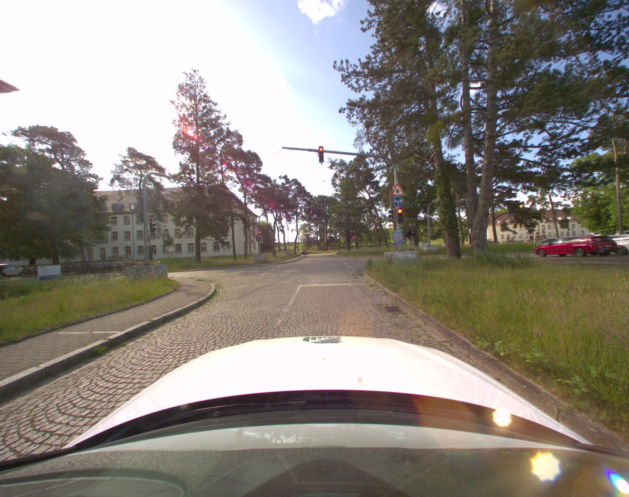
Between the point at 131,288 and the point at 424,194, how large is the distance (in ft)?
140

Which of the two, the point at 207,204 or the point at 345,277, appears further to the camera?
the point at 207,204

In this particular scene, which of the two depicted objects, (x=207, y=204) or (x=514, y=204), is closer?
(x=207, y=204)

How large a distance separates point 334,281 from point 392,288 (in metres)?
3.51

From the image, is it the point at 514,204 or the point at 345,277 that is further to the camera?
the point at 514,204

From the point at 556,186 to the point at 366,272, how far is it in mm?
13463

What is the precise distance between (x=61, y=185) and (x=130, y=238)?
1332 inches

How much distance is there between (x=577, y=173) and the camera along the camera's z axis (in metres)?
12.3

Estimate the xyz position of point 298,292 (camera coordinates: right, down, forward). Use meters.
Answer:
(-0.73, 1.57, 8.33)

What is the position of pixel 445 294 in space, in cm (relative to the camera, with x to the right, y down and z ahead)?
(293, 108, 543)

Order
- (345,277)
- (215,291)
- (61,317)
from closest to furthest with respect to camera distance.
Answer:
1. (61,317)
2. (215,291)
3. (345,277)

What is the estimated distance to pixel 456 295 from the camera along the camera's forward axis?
15.7 feet

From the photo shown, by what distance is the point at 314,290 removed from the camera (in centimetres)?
868

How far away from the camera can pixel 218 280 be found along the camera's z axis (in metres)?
14.8

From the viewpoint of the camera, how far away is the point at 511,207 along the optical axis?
111 ft

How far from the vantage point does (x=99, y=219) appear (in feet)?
86.8

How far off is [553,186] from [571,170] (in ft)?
11.4

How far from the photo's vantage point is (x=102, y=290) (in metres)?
8.45

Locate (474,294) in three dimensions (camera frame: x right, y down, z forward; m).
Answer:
(3.37, 1.02, 5.10)

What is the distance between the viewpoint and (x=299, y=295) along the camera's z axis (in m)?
7.73

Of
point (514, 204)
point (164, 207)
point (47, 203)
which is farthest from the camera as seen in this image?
point (164, 207)

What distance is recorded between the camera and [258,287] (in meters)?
10.3

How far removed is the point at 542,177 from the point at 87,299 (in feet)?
67.2
